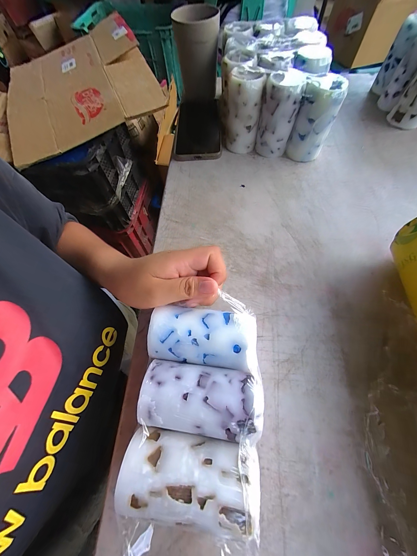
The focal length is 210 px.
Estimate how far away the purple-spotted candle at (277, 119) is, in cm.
31.0
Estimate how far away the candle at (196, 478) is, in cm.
15.8
